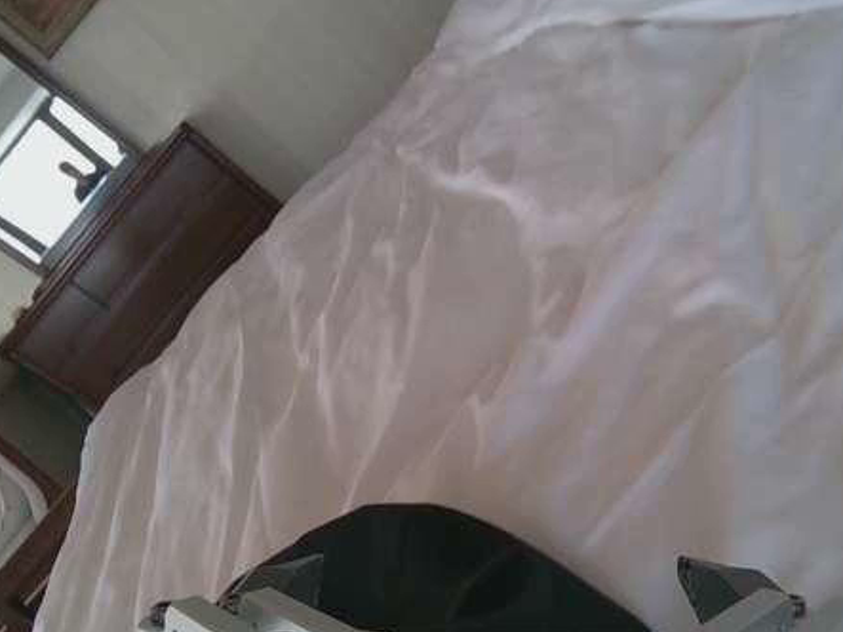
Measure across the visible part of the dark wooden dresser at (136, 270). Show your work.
Physical size ≈ 111.0 cm
Edge pixels: (46, 378), (228, 161)
Apparent size = √((228 − 46)² + (378 − 161)²) = 283 px
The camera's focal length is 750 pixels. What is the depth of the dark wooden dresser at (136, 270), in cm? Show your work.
Depth = focal length × physical size ÷ apparent size = 750 × 111.0 ÷ 283 = 294.2 cm
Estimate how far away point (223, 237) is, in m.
2.91
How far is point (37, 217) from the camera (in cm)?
309.0
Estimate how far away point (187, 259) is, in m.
2.90
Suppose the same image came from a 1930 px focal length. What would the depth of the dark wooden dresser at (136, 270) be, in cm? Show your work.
Depth = focal length × physical size ÷ apparent size = 1930 × 111.0 ÷ 283 = 757.0 cm
